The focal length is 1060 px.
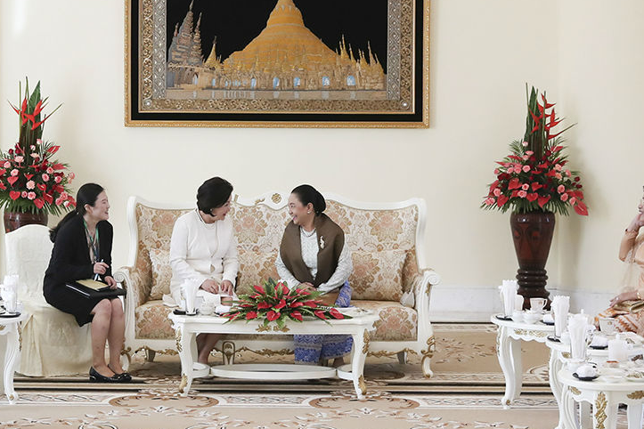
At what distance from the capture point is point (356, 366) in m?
6.64

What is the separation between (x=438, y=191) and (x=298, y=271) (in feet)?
10.3

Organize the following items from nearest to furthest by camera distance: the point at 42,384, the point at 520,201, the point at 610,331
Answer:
1. the point at 610,331
2. the point at 42,384
3. the point at 520,201

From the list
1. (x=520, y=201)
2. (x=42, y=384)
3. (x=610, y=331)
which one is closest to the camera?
(x=610, y=331)

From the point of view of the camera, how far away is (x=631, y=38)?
9.61 m

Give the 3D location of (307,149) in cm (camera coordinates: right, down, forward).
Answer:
(-14, -62, 1006)

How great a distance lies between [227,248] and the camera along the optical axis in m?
7.47

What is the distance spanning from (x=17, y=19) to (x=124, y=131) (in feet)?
4.90

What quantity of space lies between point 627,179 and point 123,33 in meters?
4.86

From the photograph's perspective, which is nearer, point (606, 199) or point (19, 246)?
point (19, 246)

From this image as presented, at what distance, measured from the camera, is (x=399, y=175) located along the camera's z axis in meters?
10.1

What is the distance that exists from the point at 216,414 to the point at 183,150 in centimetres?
435

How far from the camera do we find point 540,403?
6.57 m

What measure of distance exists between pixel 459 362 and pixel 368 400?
1.46 metres

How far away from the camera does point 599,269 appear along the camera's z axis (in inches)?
382

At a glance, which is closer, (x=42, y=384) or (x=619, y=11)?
(x=42, y=384)

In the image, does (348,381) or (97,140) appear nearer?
(348,381)

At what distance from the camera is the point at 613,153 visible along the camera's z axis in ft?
31.6

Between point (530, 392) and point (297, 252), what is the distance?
1.81 metres

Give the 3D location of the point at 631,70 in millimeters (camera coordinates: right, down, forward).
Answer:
(2778, -1295, 9615)

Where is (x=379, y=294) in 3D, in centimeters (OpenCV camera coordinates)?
(42, 57, 765)

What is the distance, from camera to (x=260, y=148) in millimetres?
10044

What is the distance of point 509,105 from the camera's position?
33.0 feet
